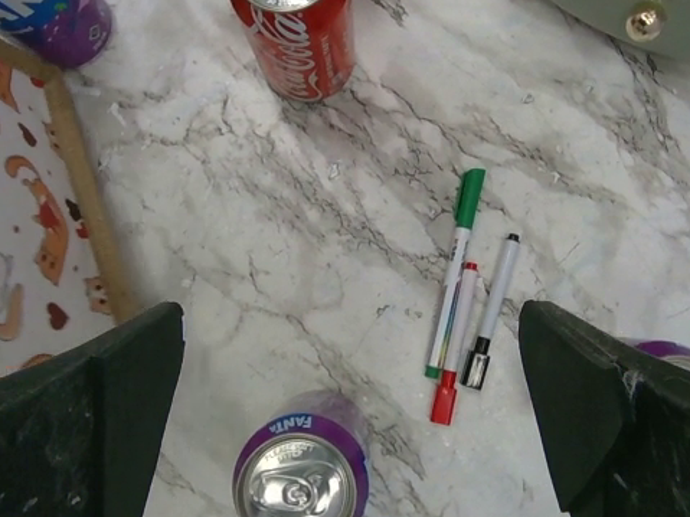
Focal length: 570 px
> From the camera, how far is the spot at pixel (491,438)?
That's 0.36 metres.
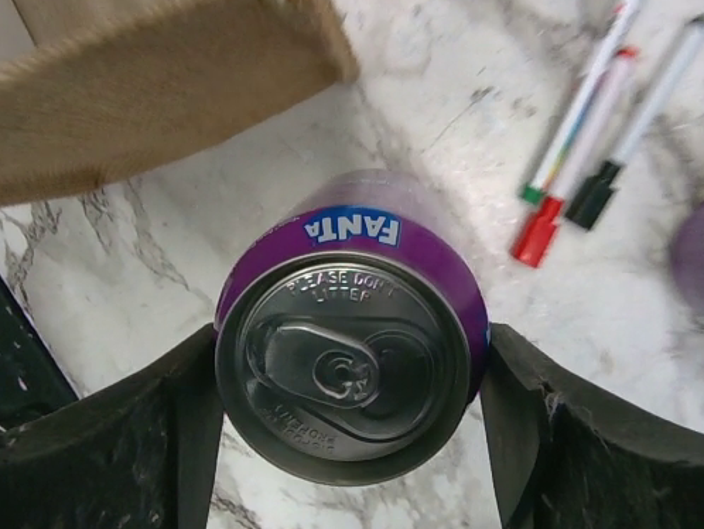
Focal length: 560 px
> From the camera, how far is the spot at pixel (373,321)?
That's 0.12 metres.
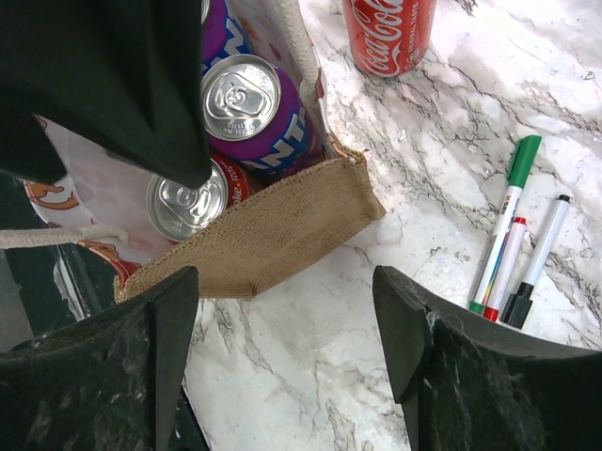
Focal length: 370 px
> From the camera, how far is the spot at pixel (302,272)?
That's 0.31 metres.
